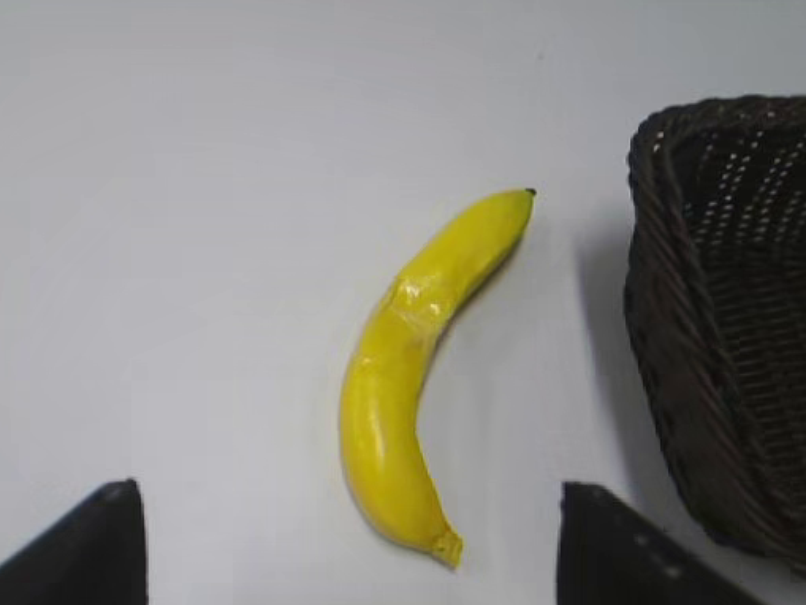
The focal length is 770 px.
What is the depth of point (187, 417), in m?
0.36
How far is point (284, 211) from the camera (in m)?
0.40
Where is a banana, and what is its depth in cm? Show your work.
Pixel: (409, 379)
Edge pixels: (387, 538), (453, 219)
Size in the image = sqrt((453 - 387)^2 + (538 - 219)^2) = 326 px
Physical size: about 15.5 cm
Depth = focal length * physical size / size in the image = 770 * 15.5 / 326 = 36.6 cm
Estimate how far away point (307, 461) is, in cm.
34.9
